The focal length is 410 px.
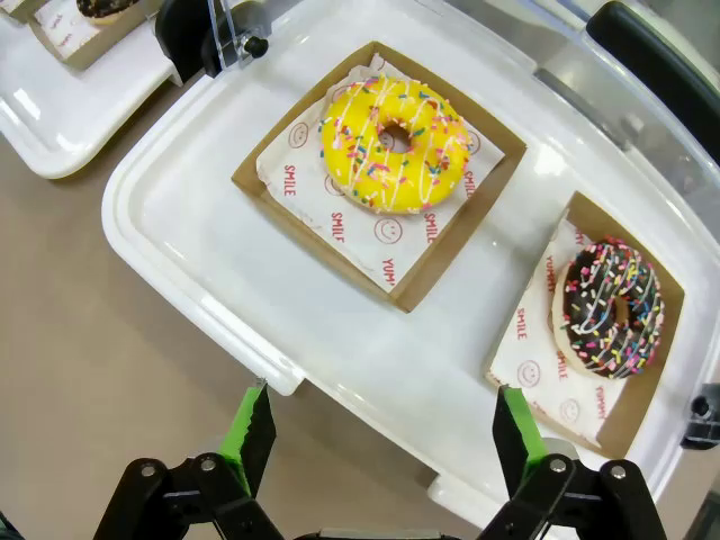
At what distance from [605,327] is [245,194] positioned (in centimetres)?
23.2

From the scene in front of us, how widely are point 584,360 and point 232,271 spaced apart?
225 millimetres

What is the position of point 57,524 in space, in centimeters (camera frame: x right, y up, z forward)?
(-22.8, -18.4, 20.2)

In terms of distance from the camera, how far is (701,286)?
278 mm

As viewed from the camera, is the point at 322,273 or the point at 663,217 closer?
the point at 322,273

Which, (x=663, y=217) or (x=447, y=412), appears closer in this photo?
(x=447, y=412)

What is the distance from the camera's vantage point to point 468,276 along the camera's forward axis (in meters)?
0.257

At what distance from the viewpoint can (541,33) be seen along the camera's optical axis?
0.815ft

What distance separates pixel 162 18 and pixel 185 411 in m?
0.253

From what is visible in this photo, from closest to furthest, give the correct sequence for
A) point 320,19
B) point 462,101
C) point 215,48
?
point 215,48, point 462,101, point 320,19

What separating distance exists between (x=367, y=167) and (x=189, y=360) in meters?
0.160

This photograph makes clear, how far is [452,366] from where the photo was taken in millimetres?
246

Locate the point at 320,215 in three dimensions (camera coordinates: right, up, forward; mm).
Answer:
(-26, 40, 252)

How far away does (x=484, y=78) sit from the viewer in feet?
0.930

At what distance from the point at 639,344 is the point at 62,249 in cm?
40.4

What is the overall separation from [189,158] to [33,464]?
0.256 metres

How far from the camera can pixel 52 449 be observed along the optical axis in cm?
21.3

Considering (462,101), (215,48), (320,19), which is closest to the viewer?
(215,48)

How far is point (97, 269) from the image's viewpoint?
0.238 metres

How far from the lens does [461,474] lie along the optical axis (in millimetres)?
231

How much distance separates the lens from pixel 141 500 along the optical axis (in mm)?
77

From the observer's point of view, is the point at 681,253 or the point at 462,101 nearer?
the point at 462,101

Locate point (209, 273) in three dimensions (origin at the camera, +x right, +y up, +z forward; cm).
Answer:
(-9.2, 0.4, 23.7)
